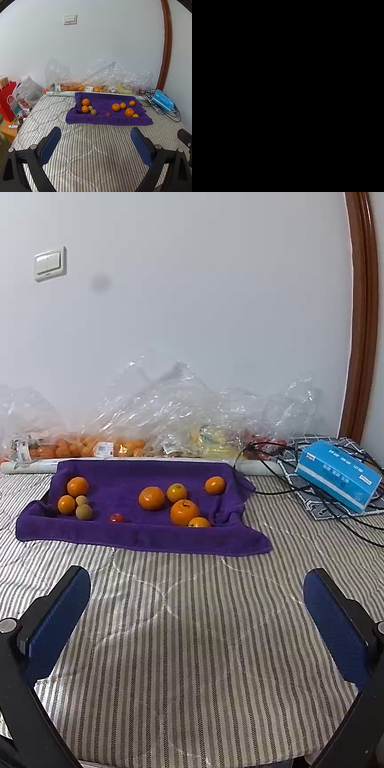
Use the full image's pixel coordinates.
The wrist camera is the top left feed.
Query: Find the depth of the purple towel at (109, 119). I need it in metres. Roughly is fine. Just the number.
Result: 0.35
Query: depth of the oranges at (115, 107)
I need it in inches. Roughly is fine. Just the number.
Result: 17
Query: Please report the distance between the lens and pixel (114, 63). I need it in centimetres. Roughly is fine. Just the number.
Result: 62
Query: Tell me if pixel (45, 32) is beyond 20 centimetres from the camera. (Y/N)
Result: Y
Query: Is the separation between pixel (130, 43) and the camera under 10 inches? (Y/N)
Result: N
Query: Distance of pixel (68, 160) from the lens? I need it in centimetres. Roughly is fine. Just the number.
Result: 21
